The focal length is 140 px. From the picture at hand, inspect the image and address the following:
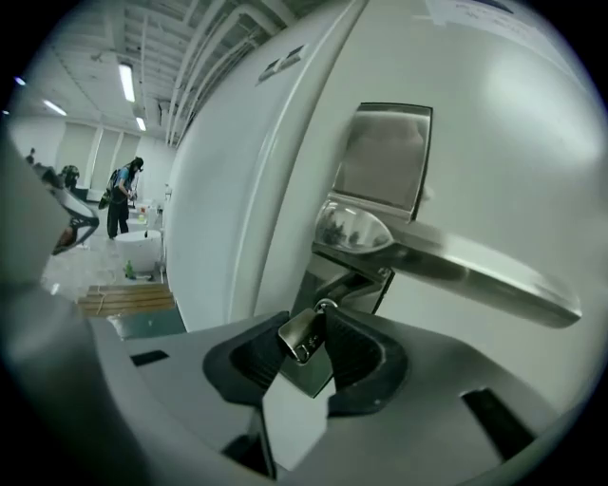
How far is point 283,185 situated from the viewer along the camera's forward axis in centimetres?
22.4

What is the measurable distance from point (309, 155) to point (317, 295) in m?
0.154

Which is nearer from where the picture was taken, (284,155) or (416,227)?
(416,227)

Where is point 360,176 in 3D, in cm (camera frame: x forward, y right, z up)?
(11.3, 4.7, 5.4)

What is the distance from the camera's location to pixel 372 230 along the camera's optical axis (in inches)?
4.11

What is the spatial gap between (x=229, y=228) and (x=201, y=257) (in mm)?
250

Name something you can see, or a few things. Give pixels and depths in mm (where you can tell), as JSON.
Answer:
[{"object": "silver key", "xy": [302, 335], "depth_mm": 91}, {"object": "steel lever handle", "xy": [457, 262]}]

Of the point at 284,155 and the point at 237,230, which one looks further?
the point at 237,230

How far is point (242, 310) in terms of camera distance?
274mm

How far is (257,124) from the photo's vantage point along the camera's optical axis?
12.60 inches

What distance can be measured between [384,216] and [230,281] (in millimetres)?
367

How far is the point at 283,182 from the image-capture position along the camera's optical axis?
22.4 cm

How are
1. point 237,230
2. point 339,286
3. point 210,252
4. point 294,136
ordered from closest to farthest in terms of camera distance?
point 339,286
point 294,136
point 237,230
point 210,252

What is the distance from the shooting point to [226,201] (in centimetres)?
37.3

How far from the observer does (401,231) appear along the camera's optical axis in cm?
9.8

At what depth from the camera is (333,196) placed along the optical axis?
12.5cm

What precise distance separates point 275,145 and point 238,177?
0.530 feet

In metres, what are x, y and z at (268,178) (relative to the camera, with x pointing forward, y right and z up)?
(0.242, -0.066, 0.109)
